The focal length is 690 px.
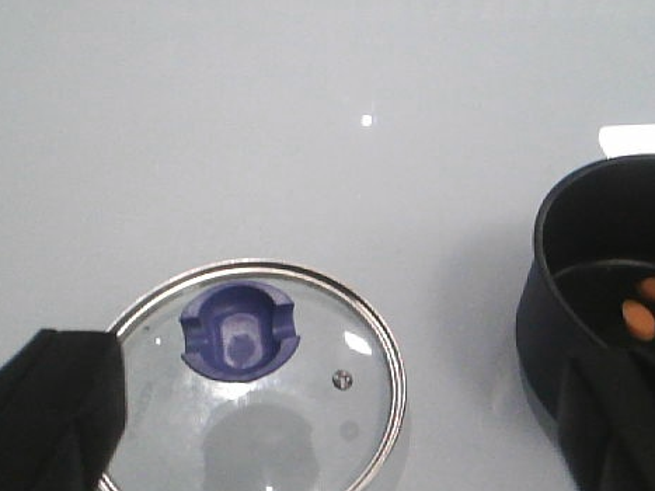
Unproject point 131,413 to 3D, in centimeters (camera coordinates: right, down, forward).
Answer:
(-10.3, 8.8, 36.8)

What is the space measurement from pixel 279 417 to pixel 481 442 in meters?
0.106

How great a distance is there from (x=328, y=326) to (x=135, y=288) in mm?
123

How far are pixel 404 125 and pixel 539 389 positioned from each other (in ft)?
0.845

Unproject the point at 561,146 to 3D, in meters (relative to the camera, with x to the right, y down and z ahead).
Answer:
(0.181, -0.077, 0.526)

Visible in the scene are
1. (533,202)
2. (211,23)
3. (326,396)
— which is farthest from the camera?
(211,23)

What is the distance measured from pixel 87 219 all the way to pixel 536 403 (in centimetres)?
30.9

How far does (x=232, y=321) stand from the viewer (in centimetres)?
34.9

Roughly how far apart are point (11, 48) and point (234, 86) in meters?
0.209

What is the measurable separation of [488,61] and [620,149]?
0.497 ft

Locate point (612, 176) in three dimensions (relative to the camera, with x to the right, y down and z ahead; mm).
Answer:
(158, -39, 378)

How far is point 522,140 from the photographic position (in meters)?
0.532

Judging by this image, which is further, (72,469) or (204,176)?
(204,176)

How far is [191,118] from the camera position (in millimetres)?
552

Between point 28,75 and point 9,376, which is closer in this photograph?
point 9,376

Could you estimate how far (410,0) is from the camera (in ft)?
2.263

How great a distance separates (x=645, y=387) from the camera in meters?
0.091

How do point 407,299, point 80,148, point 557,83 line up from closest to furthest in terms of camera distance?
point 407,299
point 80,148
point 557,83

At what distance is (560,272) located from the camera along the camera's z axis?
0.420m

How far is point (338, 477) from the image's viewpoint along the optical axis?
1.129 ft

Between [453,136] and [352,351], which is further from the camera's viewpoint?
[453,136]

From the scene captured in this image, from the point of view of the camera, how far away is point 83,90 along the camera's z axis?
57.7cm

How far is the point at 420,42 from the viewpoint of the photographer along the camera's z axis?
63.3 cm
